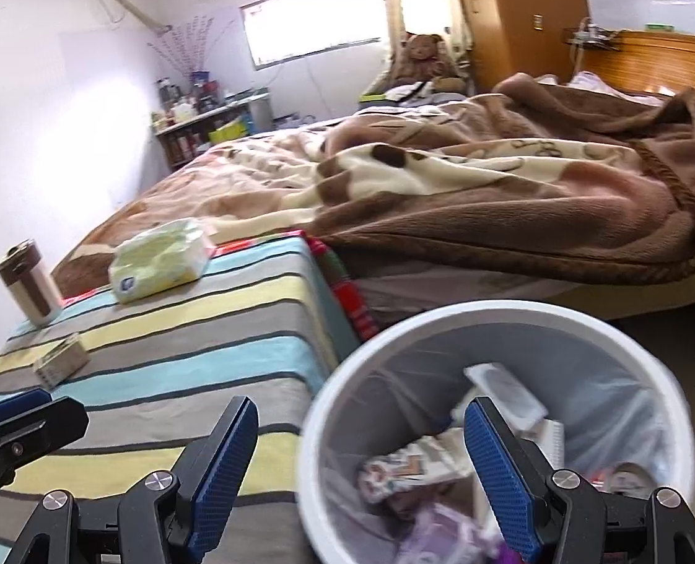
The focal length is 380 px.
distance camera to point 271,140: 1.49 metres
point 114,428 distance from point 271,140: 1.42 metres
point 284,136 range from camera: 1.45 metres
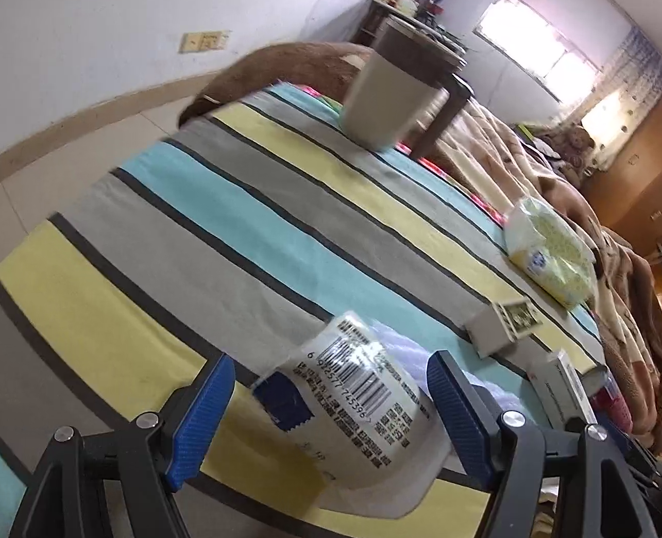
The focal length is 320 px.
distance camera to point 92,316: 0.11 metres
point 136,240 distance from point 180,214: 0.03 metres
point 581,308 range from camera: 0.36 metres
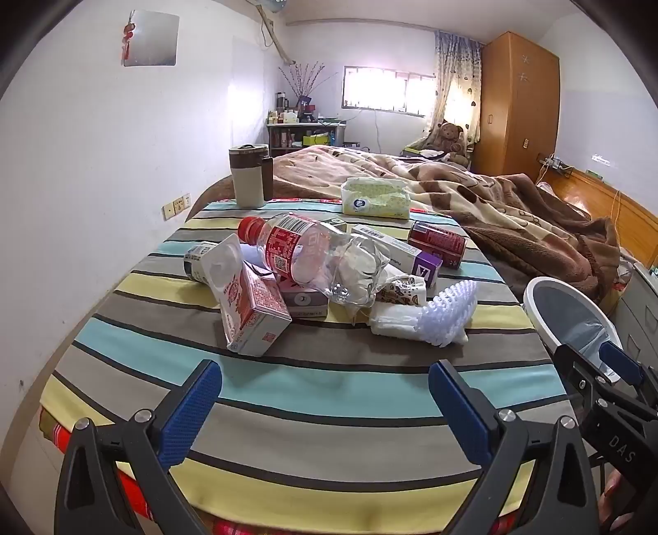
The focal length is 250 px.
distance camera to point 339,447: 0.15 metres
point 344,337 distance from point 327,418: 0.08 metres
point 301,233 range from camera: 0.20 metres
